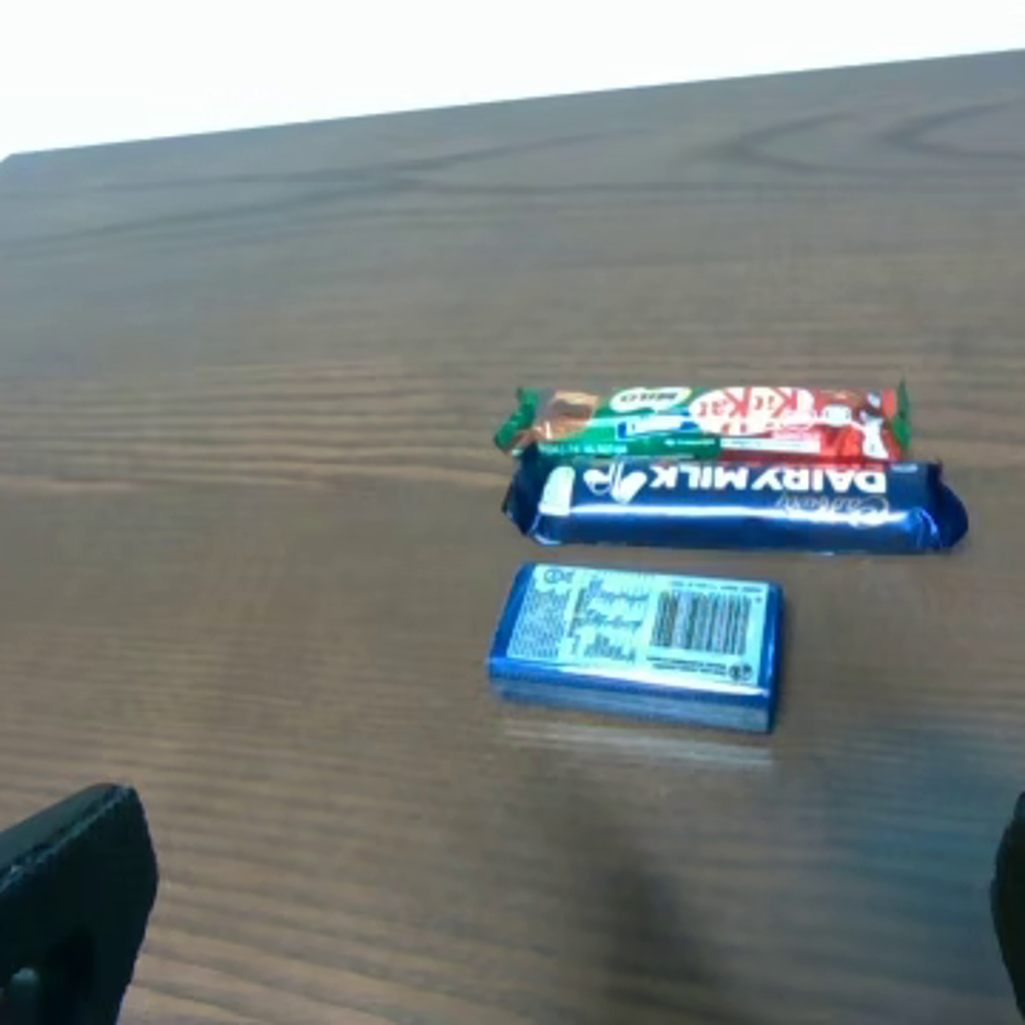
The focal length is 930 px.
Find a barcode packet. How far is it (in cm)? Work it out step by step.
Pixel: (624, 642)
Edge pixels: (500, 628), (775, 659)
Apparent size = √((775 − 500)² + (659 − 628)²) = 277 px
Actual size ≈ 7.5 cm
Depth = focal length × actual size / apparent size = 930 × 7.5 / 277 = 25.2 cm
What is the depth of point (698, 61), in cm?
56.1
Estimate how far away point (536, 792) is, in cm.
24.8
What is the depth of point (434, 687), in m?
0.28
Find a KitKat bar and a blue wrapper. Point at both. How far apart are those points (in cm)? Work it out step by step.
KitKat bar: at (733, 425), depth ≈ 31.0 cm
Blue wrapper: at (661, 502), depth ≈ 29.4 cm
Difference in the image plane ≈ 3.6 cm
Depth difference = 31.0 − 29.4 = 1.6 cm
Total distance = √(difference in the image plane² + depth difference²) = √(3.6² + 1.6²) = 3.9 cm
